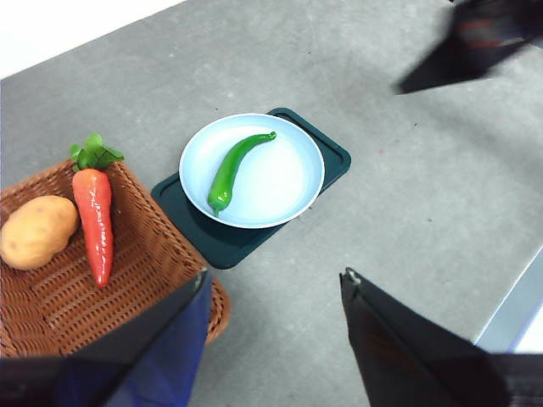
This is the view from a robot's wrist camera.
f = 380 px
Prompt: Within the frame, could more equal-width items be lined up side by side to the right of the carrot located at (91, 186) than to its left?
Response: Yes.

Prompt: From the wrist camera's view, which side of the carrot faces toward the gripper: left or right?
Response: Right.

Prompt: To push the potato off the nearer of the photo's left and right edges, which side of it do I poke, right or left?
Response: Right.

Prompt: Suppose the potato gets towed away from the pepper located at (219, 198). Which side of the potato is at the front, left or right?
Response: Left.

